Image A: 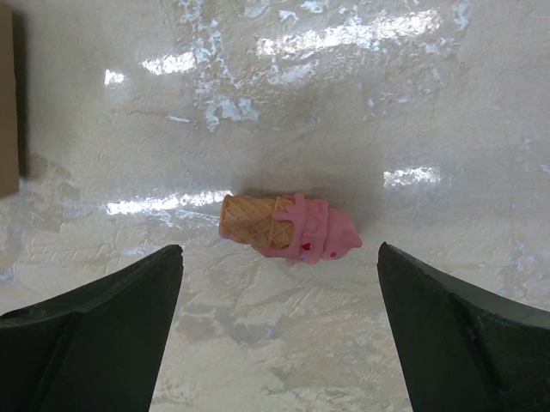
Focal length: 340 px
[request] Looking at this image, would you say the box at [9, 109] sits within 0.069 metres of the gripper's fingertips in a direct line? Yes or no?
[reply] no
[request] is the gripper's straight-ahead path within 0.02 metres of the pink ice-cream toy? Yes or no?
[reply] yes
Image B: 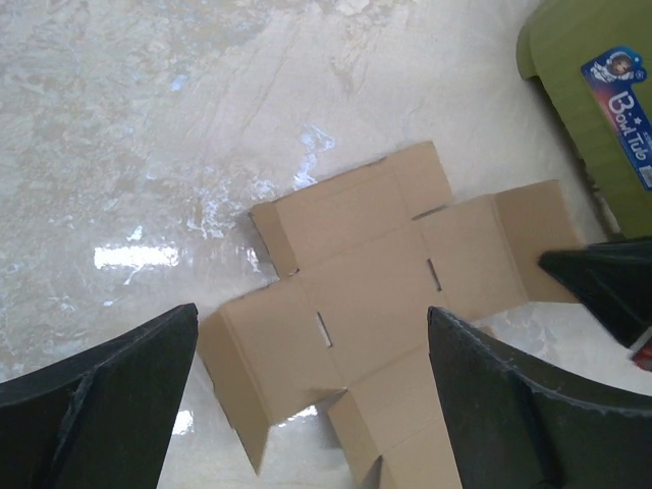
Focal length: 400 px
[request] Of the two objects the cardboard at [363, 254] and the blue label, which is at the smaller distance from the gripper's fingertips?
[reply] the cardboard
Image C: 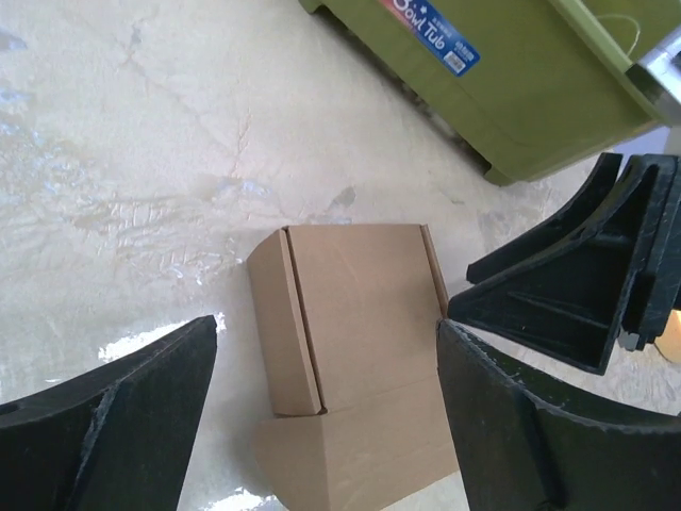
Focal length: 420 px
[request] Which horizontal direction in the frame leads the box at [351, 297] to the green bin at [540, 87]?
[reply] right
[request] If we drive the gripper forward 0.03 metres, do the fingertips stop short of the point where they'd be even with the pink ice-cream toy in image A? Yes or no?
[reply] no
